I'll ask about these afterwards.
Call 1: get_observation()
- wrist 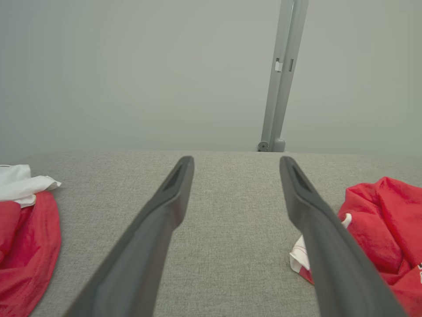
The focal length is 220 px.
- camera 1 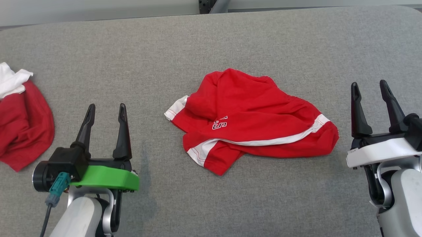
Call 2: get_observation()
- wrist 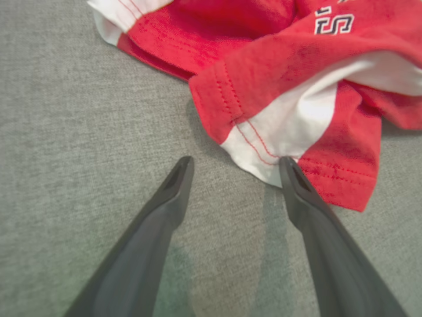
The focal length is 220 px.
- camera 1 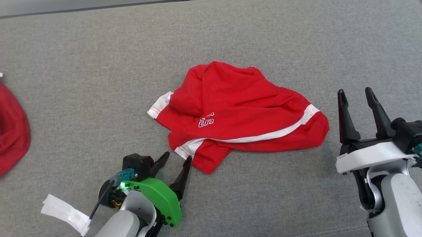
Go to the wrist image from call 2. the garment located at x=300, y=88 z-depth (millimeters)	89
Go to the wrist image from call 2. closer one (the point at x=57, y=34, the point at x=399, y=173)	point at x=57, y=34
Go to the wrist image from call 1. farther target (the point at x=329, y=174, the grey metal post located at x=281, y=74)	grey metal post located at x=281, y=74
